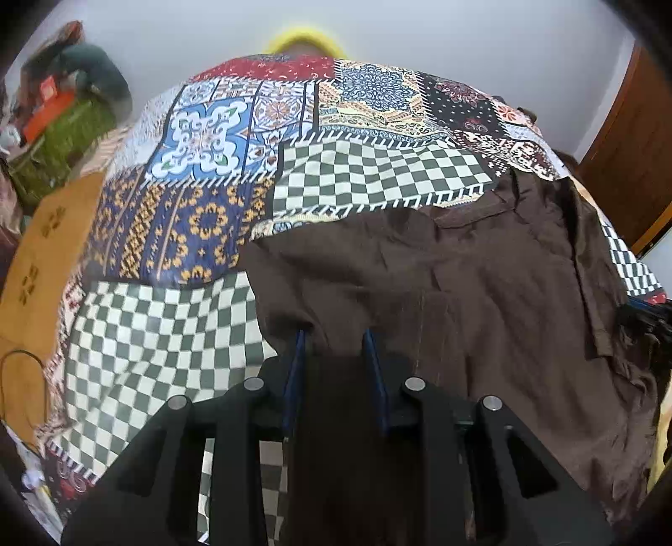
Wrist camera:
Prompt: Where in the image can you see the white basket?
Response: There isn't a white basket in this view.

Prompt: Can you see a patchwork bedspread? Yes or no?
Response: Yes.

Prompt: What is the Euclidean distance between the point at (525, 249) and the point at (235, 342) in centimeters?
Response: roughly 20.0 centimeters

Prompt: Figure out whether the dark brown garment at (462, 286) or the point at (266, 76) is nearer the camera.
Response: The dark brown garment at (462, 286), it seems.

